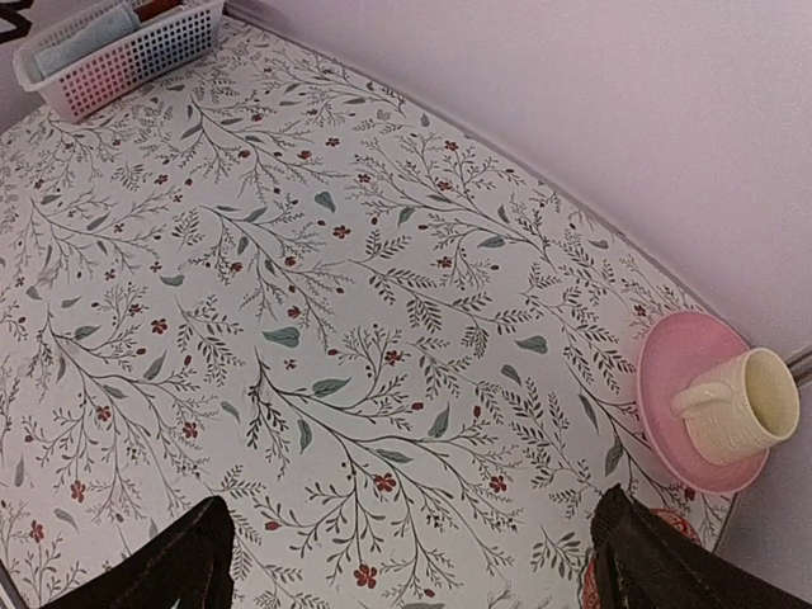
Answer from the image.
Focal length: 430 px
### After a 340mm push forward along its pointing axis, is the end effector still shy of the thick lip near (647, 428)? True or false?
false

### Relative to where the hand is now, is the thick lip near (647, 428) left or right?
right

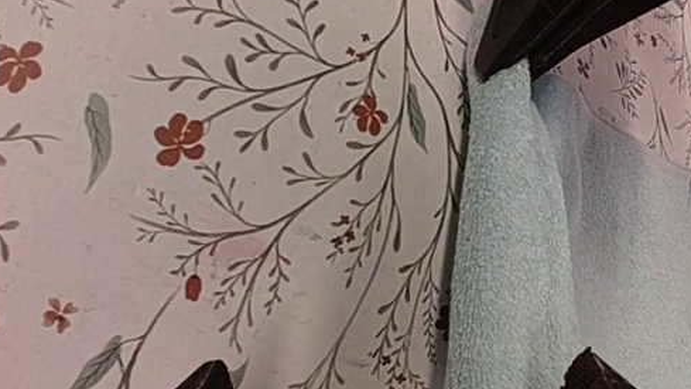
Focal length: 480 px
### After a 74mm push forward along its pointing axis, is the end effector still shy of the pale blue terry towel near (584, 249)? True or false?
true

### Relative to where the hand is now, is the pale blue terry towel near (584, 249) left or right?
right

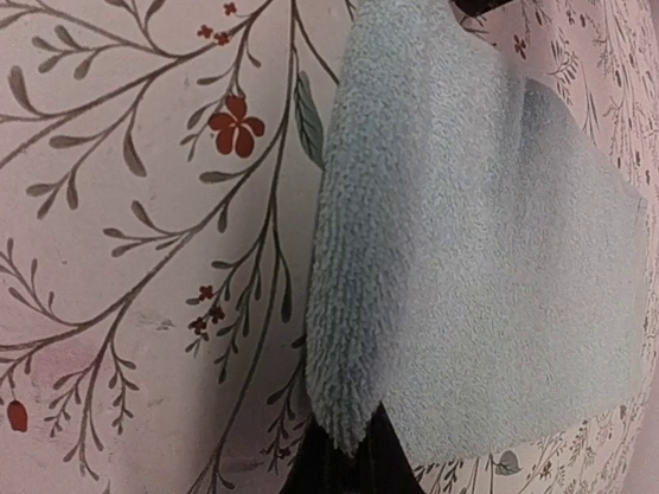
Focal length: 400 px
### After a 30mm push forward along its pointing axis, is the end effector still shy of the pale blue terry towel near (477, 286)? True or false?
true

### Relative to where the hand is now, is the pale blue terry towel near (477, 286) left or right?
right

